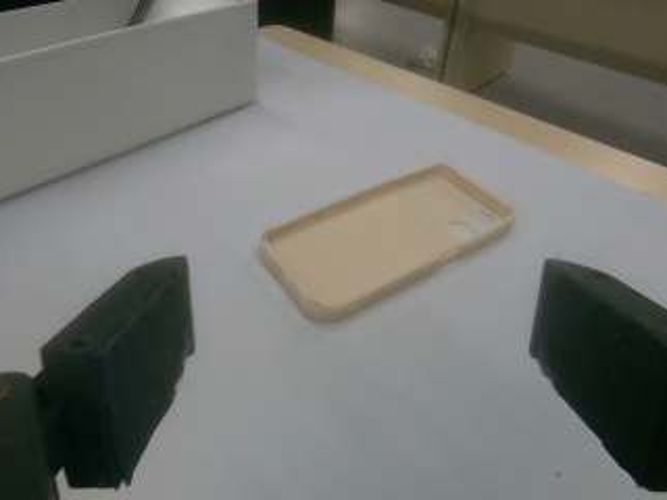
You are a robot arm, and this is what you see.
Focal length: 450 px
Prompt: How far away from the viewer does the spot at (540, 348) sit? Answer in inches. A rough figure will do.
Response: 4 in

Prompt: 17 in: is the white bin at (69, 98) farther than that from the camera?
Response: No

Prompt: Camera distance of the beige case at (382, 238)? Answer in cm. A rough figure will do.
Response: 31 cm

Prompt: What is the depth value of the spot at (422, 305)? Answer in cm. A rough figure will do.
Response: 27 cm

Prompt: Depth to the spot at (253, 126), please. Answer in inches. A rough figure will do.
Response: 16 in

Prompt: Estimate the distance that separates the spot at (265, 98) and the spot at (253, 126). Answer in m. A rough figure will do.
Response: 0.06 m

